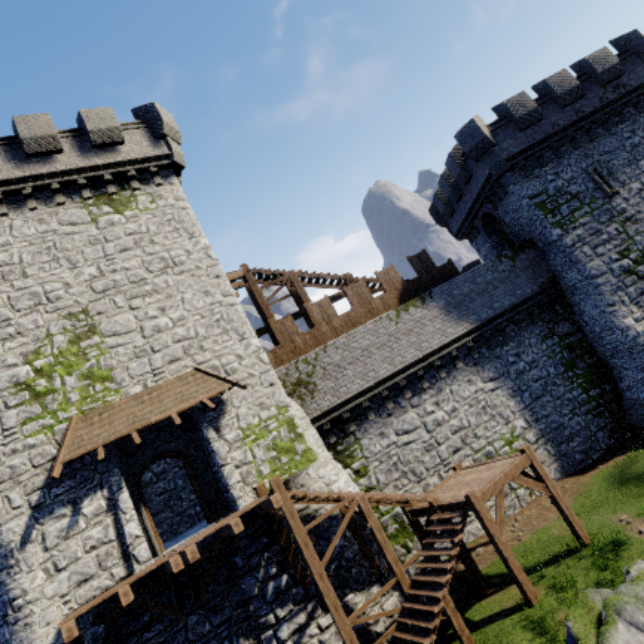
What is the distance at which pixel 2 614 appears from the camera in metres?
13.5

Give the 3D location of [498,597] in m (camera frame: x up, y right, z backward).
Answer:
(-8.37, 5.45, -16.11)

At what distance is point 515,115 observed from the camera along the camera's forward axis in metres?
23.7

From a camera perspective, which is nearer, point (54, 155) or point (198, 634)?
point (198, 634)

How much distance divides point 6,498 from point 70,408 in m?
2.88

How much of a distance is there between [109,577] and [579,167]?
26.4 m

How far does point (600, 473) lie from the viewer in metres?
21.3

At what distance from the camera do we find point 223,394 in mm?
17786

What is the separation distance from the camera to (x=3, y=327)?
51.8ft

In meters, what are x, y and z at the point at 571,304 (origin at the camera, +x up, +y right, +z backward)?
(1.05, 12.63, -24.53)

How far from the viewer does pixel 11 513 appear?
46.5 feet

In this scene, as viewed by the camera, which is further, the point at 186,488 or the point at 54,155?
the point at 186,488

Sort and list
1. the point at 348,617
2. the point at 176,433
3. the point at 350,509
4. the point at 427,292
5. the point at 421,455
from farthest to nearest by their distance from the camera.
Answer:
the point at 427,292 > the point at 421,455 > the point at 176,433 > the point at 350,509 > the point at 348,617

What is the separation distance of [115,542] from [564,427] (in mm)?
19290

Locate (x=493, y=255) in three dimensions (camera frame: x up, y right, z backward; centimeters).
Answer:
(454, 1118, -3120)

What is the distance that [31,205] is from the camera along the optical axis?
1748 centimetres

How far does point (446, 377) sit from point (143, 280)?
560 inches

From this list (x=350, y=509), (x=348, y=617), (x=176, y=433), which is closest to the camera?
(x=348, y=617)

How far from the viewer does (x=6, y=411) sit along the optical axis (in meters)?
15.0

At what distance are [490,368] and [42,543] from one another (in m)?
18.9

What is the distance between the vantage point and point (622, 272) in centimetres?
2299

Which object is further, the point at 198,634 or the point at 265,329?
the point at 265,329

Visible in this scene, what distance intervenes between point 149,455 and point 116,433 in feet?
6.20
